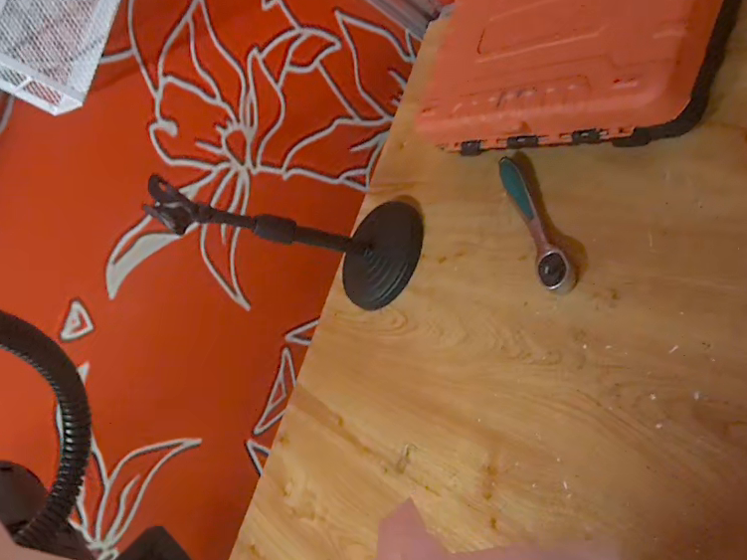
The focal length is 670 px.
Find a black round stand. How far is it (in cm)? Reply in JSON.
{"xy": [377, 271], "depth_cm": 71.7}
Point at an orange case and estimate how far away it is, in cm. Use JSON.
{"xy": [596, 6], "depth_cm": 50.9}
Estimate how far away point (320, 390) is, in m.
0.757
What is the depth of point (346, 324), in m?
0.757
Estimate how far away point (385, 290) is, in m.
0.697
